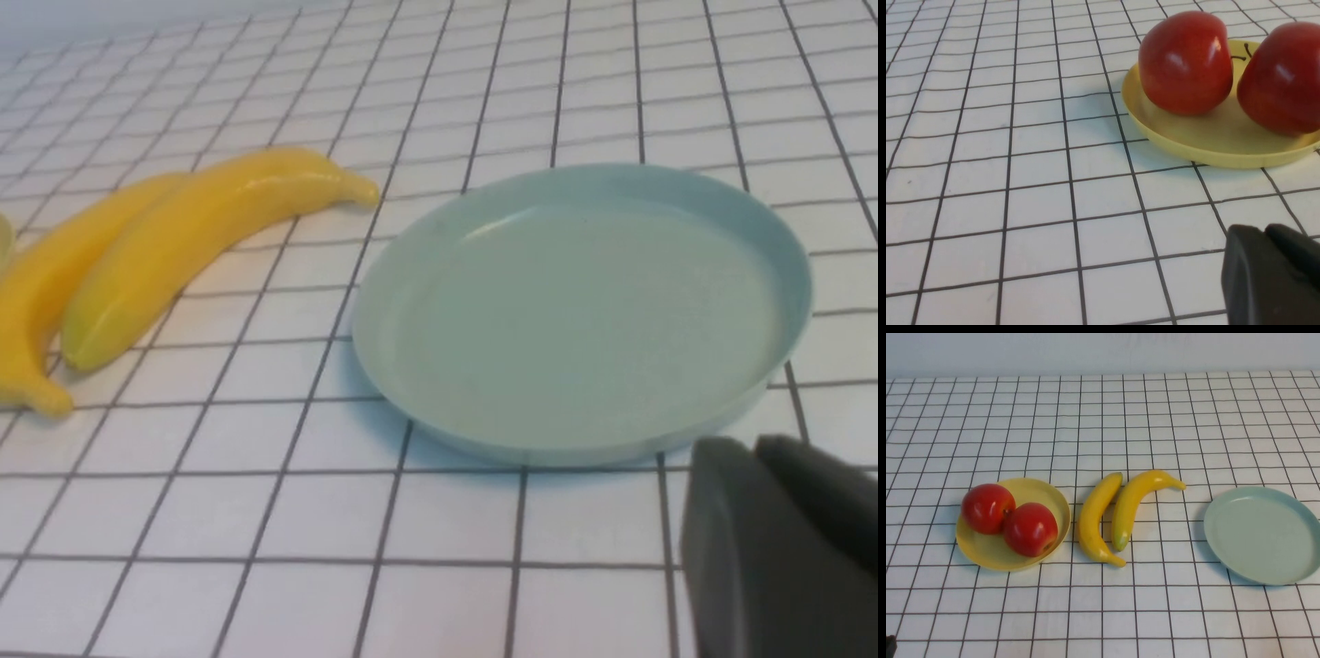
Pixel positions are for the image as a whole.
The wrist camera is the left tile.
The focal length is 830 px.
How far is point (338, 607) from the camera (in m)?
0.285
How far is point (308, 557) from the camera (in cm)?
30.4
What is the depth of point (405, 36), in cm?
69.4
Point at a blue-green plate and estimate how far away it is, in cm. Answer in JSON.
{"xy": [591, 308], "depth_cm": 36.9}
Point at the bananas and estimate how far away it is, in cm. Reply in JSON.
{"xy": [192, 240], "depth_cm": 43.7}
